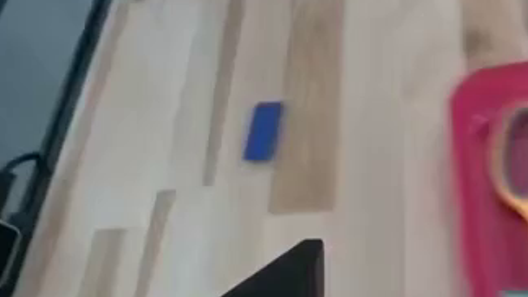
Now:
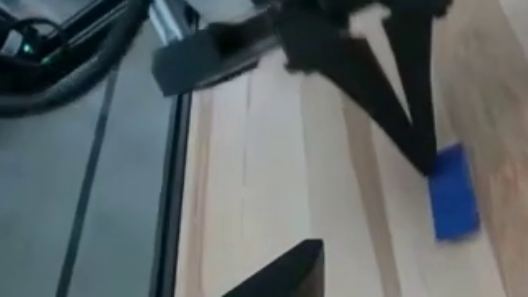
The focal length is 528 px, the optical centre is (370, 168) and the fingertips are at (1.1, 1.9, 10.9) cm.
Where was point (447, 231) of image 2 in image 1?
[252, 155]
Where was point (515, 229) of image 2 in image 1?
[289, 166]
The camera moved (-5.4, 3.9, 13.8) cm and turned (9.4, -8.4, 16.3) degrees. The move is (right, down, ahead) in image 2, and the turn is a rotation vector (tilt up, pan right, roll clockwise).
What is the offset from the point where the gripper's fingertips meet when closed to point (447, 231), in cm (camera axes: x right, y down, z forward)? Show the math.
Match in image 1: (252, 155)
Lens distortion: small
Without the rotation = (252, 155) rotated by (-9.4, 8.4, -16.3) degrees = (343, 263)
Parallax in x = 343 - 447 = -104 px
Pixels from centre = 343 - 370 = -27 px
Depth = (focal length · move right - pixels from centre · move ahead) / parallax = (528 · (-5.4) - (-27) · 13.8) / (-104) = (-2851.2 - (-372.6)) / (-104) = -2478.6 / (-104) = 23.8 cm
Right of the camera = (x - centre x) · depth / focal length = (447 - 370) · 23.8 / 528 = 3.5 cm
Down from the camera = (y - centre y) · depth / focal length = (231 - 168) · 23.8 / 528 = 2.8 cm
Offset = (right, down, depth) - fingertips = (3.5, 2.8, 23.8) - (1.1, 1.9, 10.9) = (2.4, 0.9, 12.9) cm
Between the fingers? no
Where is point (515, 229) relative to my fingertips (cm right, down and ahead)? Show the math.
Match in image 1: (289, 166)
Lens distortion: small
Without the rotation = (289, 166) rotated by (-9.4, 8.4, -16.3) degrees = (381, 264)
Parallax in x = 381 - 515 = -134 px
Pixels from centre = 381 - 370 = 11 px
Depth = (focal length · move right - pixels from centre · move ahead) / parallax = (528 · (-5.4) - 11 · 13.8) / (-134) = (-2851.2 - 151.8) / (-134) = -3003 / (-134) = 22.4 cm
Right of the camera = (x - centre x) · depth / focal length = (515 - 370) · 22.4 / 528 = 6.2 cm
Down from the camera = (y - centre y) · depth / focal length = (229 - 168) · 22.4 / 528 = 2.6 cm
Offset = (right, down, depth) - fingertips = (6.2, 2.6, 22.4) - (1.1, 1.9, 10.9) = (5.1, 0.7, 11.5) cm
Between the fingers? no
